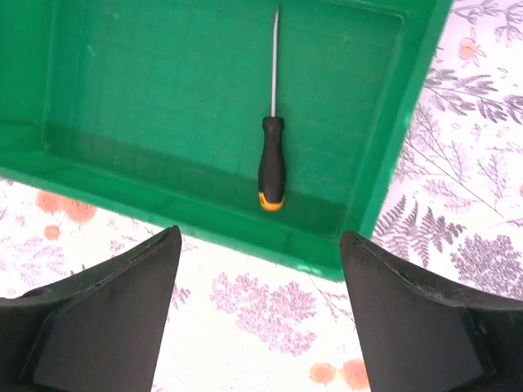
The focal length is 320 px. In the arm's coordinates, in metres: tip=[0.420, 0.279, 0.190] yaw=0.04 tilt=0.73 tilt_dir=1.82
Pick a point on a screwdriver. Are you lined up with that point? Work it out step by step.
Screwdriver: at (271, 154)
Where the gripper would land if lowered straight down: (295, 186)
Gap right in the picture ≈ -0.020 m
Gap up in the picture ≈ 0.032 m
Picture right, in the arm's axes = (cos(yaw), sin(yaw)) = (cos(0.04), sin(0.04)) = (0.999, 0.040)
Picture up, in the arm's axes = (-sin(yaw), cos(yaw)) = (-0.040, 0.999)
Move = gap right × picture right + gap up × picture up = -0.020 × (0.999, 0.040) + 0.032 × (-0.040, 0.999) = (-0.021, 0.031) m
Goal = tip + move = (0.420, 0.279) + (-0.021, 0.031) = (0.399, 0.310) m
Length of the move = √((-0.021)² + 0.031²) = 0.037 m
Lined up (within 0.02 m)? 0.037 ≥ 0.02, so no
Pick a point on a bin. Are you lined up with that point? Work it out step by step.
Bin: at (123, 81)
Where the gripper would land if lowered straight down: (295, 186)
Gap right in the picture ≈ -0.178 m
Gap up in the picture ≈ 0.106 m
Picture right, in the arm's axes = (cos(yaw), sin(yaw)) = (cos(0.04), sin(0.04)) = (0.999, 0.040)
Picture up, in the arm's axes = (-sin(yaw), cos(yaw)) = (-0.040, 0.999)
Move = gap right × picture right + gap up × picture up = -0.178 × (0.999, 0.040) + 0.106 × (-0.040, 0.999) = (-0.182, 0.099) m
Goal = tip + move = (0.420, 0.279) + (-0.182, 0.099) = (0.238, 0.378) m
Length of the move = √((-0.182)² + 0.099²) = 0.207 m
Lined up (within 0.02 m)? 0.207 ≥ 0.02, so no
